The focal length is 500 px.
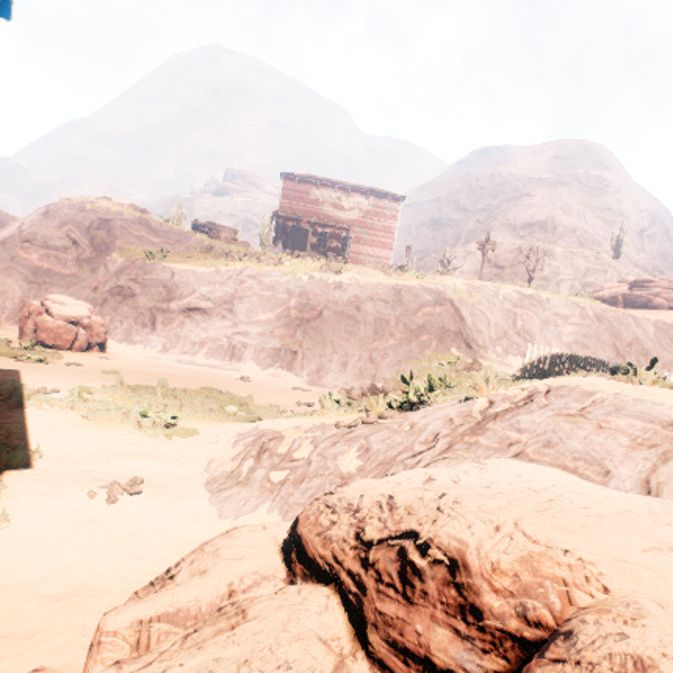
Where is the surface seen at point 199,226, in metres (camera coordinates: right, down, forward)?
(-10.36, -8.17, 39.62)

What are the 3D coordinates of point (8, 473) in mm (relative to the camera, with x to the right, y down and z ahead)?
(-4144, 1750, 6295)

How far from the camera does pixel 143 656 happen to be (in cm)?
211

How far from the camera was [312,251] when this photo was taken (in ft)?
141

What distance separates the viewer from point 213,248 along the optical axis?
34.0 m

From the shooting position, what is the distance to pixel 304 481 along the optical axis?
5738mm

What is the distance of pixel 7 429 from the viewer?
804 cm

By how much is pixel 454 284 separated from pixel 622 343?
9551mm

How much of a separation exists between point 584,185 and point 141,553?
78.8m

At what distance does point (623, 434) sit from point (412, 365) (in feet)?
60.9

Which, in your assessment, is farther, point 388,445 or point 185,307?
point 185,307

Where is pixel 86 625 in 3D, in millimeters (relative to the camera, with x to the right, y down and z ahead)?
(-1851, 2142, 3539)

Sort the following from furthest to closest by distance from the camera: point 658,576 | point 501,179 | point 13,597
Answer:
point 501,179, point 13,597, point 658,576

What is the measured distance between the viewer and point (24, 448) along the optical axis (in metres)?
7.25

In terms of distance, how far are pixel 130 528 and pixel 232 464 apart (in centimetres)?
208

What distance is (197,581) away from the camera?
281cm

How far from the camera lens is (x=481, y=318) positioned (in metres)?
26.0

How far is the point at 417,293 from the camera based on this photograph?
27.3 m

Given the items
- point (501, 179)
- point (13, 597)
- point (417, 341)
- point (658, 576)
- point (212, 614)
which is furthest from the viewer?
point (501, 179)

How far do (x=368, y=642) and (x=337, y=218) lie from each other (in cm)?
4222

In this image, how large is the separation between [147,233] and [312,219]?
41.1 feet

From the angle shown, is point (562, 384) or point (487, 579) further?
point (562, 384)

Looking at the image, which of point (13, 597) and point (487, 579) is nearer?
point (487, 579)
